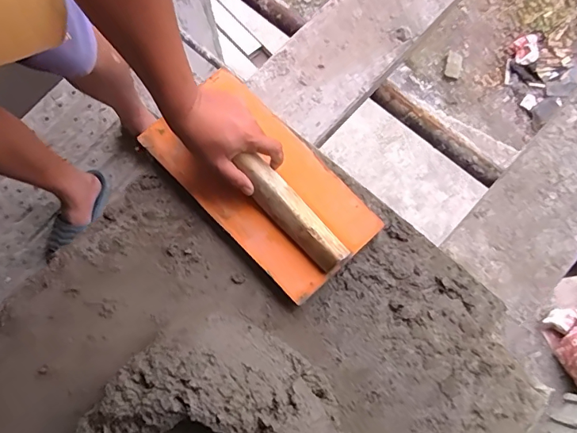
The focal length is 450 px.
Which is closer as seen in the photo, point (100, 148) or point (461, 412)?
point (461, 412)

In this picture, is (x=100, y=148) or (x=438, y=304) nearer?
(x=438, y=304)

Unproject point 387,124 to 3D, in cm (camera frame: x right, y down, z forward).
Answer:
(53.0, -49.4, 244.1)

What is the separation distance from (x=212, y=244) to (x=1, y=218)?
2.446 feet

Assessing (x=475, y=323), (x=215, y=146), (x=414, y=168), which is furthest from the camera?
(x=414, y=168)

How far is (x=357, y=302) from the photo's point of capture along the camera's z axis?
607 millimetres

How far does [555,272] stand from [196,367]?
50.9 centimetres

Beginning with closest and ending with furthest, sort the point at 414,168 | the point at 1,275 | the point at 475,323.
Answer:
the point at 475,323, the point at 1,275, the point at 414,168

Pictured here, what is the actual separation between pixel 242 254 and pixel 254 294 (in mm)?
58

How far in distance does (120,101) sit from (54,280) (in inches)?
17.65

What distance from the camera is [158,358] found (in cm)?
52.2

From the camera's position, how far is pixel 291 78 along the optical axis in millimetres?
706

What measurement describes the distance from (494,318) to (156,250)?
46.4 centimetres

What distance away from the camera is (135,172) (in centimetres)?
114.7

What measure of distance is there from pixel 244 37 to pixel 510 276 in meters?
2.211

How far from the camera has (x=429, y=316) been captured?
60.8 cm

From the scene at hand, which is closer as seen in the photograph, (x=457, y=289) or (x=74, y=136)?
(x=457, y=289)

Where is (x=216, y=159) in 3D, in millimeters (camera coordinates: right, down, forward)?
(-89, -70, 557)

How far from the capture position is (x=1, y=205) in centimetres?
109.1

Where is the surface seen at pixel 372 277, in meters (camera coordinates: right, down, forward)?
(0.112, 0.083, 0.613)

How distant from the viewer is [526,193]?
682 mm

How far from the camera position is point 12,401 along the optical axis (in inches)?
22.22

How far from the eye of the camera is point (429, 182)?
7.899 ft
